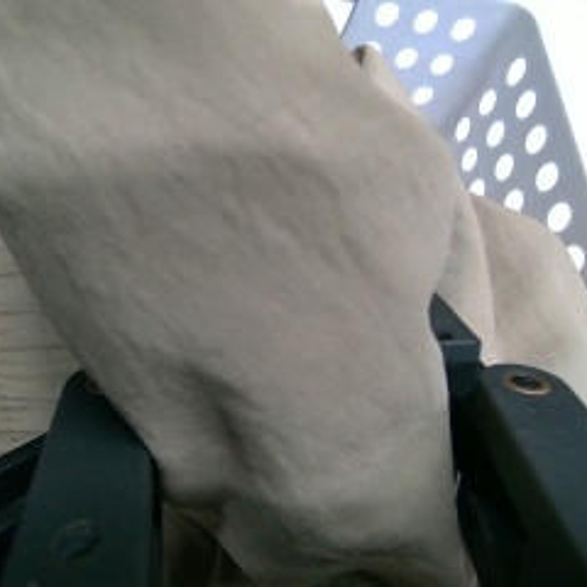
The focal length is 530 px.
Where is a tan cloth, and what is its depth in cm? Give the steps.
Pixel: (223, 282)
Edge pixels: (71, 349), (432, 132)
Apparent size = √((432 - 71)² + (349 - 132)²) = 421 px
Actual size ≈ 5.5 cm
Depth = focal length · actual size / apparent size = 530 · 5.5 / 421 = 6.9 cm
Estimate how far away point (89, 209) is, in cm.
6.0
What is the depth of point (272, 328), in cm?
6.4
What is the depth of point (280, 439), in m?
0.064
